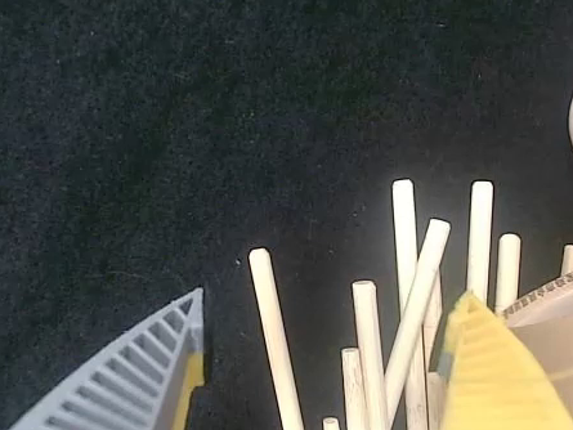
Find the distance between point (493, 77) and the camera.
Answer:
That's 17.5 cm.
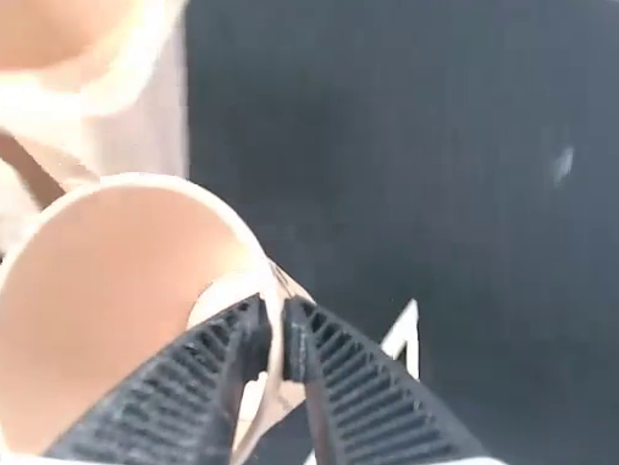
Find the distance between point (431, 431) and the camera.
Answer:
That's 9.1 cm.
